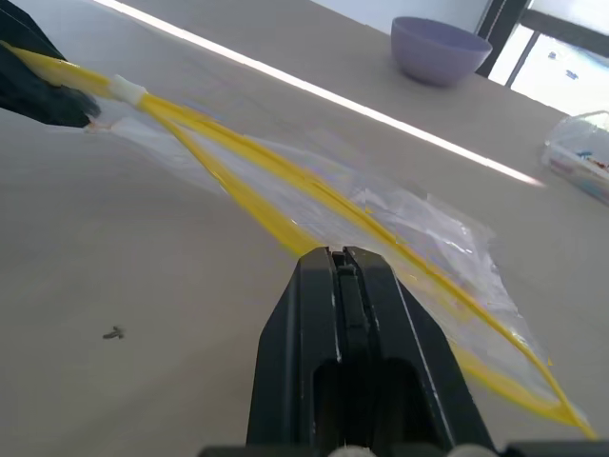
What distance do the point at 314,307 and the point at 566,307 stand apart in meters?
0.24

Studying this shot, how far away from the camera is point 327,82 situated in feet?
1.44

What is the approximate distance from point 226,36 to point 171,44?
8.3 cm

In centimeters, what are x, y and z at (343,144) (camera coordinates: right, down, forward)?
(3.8, -7.5, 33.6)

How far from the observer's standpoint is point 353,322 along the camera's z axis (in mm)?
66

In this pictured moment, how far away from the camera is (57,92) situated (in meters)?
0.14

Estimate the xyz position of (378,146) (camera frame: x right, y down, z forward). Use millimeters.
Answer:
(71, -76, 347)

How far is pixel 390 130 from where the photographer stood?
376 millimetres

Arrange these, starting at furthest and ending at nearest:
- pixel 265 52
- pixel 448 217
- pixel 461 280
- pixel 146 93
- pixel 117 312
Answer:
pixel 265 52, pixel 448 217, pixel 461 280, pixel 117 312, pixel 146 93

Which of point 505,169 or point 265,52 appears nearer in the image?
point 505,169

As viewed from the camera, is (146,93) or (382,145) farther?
(382,145)

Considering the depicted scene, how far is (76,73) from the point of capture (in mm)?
133

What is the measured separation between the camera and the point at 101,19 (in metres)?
0.46

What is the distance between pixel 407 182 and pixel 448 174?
0.05 m

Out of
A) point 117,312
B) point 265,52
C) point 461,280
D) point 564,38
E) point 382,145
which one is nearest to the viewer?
point 117,312

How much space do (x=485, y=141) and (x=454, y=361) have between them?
39.9 centimetres

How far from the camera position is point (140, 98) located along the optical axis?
0.14 m

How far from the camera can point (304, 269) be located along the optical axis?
76 millimetres

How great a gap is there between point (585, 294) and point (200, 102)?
34.2cm

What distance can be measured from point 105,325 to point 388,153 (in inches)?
10.41

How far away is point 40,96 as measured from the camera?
5.37 inches

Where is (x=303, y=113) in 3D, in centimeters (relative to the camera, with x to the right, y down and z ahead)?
(0.2, -11.2, 36.6)

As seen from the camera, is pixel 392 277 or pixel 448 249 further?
pixel 448 249
